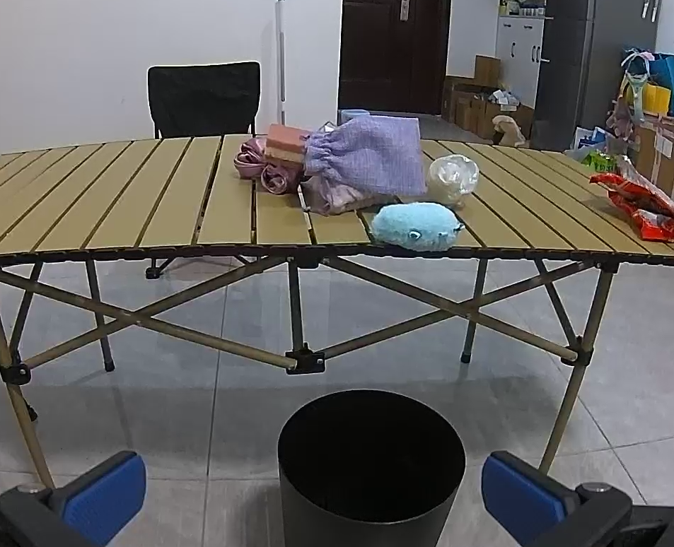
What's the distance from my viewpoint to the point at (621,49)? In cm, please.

262.4 cm

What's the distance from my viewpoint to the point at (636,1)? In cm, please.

249.5 cm

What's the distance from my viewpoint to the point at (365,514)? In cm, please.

75.9 cm

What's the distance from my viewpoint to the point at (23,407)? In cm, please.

63.6 cm

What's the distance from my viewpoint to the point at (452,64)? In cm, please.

433.5 cm

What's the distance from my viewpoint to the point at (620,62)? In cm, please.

264.7 cm

